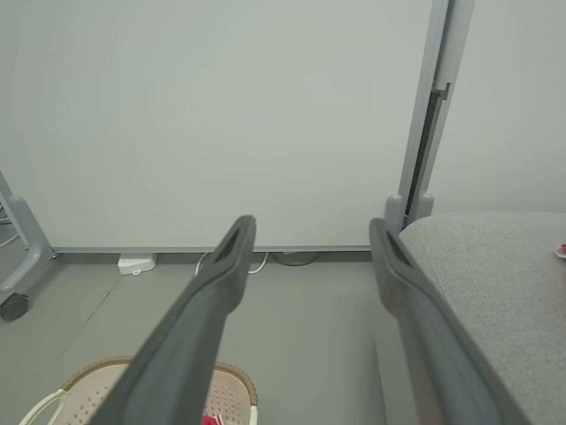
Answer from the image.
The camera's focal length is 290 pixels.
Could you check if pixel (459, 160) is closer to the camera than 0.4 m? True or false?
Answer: false
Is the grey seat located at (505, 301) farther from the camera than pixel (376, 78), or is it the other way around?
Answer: It would be pixel (376, 78).
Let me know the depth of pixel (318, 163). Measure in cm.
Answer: Maybe 65.4 cm.
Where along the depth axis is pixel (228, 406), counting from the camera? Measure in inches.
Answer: Close to 18.4 in.
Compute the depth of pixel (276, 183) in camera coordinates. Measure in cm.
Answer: I'd say 68.8 cm.
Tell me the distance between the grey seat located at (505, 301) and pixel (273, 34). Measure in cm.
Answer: Roughly 54.6 cm.
